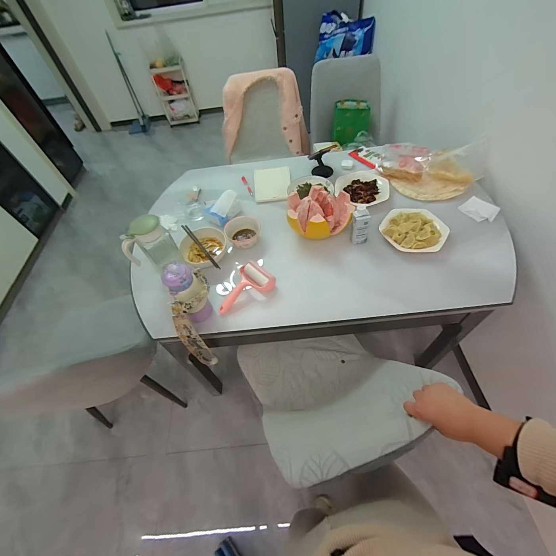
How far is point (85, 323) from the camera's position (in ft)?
4.241

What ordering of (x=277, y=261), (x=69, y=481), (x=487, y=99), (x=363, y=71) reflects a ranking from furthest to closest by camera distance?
(x=363, y=71) → (x=69, y=481) → (x=487, y=99) → (x=277, y=261)

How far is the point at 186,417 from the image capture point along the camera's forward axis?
1329mm

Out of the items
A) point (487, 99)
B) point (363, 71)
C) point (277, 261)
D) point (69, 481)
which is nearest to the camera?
point (277, 261)

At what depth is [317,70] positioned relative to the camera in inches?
58.92

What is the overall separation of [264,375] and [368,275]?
1.639 ft

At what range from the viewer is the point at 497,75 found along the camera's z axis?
1005mm

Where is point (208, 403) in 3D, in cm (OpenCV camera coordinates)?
(-33.9, 60.6, 135.4)

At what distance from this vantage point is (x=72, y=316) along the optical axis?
4.114 feet

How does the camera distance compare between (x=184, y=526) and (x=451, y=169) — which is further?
(x=184, y=526)

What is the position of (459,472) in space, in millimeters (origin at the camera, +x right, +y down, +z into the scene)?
(720, 774, 1110)

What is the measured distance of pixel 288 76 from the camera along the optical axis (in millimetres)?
1469

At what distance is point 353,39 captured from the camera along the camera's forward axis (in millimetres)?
1781

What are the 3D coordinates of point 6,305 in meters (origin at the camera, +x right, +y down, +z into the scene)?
(-1.662, 0.166, 1.711)

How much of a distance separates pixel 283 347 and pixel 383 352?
0.727 meters

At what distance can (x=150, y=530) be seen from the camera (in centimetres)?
109.2

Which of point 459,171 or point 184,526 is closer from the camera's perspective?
point 459,171

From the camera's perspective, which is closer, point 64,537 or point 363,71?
point 64,537

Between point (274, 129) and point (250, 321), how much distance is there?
1216mm

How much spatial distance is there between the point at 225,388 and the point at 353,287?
841 mm

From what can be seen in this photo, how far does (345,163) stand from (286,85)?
2.169 ft

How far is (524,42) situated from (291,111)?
3.178 feet

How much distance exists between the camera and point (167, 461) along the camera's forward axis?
1.213 meters
